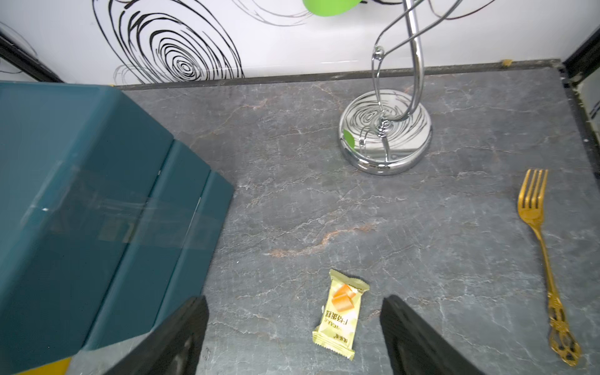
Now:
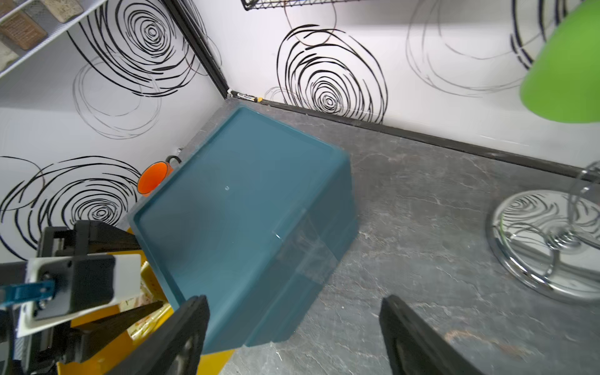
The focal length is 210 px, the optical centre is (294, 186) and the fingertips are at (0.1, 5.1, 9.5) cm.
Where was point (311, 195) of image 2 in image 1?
[83, 149]
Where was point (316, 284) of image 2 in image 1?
[194, 251]
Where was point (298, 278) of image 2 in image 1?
[145, 250]
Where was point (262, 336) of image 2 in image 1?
[120, 332]
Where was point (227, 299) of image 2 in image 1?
out of view
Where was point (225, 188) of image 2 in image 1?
out of view
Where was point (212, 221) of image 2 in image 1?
out of view
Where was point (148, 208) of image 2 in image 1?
out of view
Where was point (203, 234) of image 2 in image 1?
out of view
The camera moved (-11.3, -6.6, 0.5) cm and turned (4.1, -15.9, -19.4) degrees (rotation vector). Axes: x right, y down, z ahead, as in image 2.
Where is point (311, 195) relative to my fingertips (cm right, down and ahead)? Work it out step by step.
Same point in image 1: (83, 149)
Lens distortion: small
Without the rotation = (83, 149) rotated by (-4.1, 15.9, 19.4) degrees = (194, 124)
Disparity in x = 194 - 311 = -117 px
Pixels from centre = 194 - 294 = -100 px
Depth = (focal length × move right - pixels from centre × move ahead) / disparity = (210 × (-11.3) - (-100) × 0.5) / (-117) = (-2373 - (-50)) / (-117) = -2323 / (-117) = 19.9 cm
Right of the camera = (x - centre x) × depth / focal length = (311 - 294) × 19.9 / 210 = 1.6 cm
Down from the camera = (y - centre y) × depth / focal length = (195 - 186) × 19.9 / 210 = 0.9 cm
From the fingertips = (right, down, depth) - fingertips = (1.6, 0.9, 19.9) - (0.1, 5.1, 9.5) = (1.5, -4.2, 10.4) cm
Between the fingers? no
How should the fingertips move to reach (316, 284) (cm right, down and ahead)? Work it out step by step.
Same point in image 1: (194, 251)
Lens distortion: small
Without the rotation = (194, 251) rotated by (-4.1, 15.9, 19.4) degrees = (240, 235)
Disparity in x = 240 - 316 = -76 px
Pixels from centre = 240 - 294 = -54 px
Depth = (focal length × move right - pixels from centre × move ahead) / disparity = (210 × (-11.3) - (-54) × 0.5) / (-76) = (-2373 - (-27)) / (-76) = -2346 / (-76) = 30.9 cm
Right of the camera ≈ 3.2 cm
Down from the camera ≈ 13.4 cm
From the fingertips = (right, down, depth) - fingertips = (3.2, 13.4, 30.9) - (0.1, 5.1, 9.5) = (3.1, 8.3, 21.4) cm
Between the fingers? no
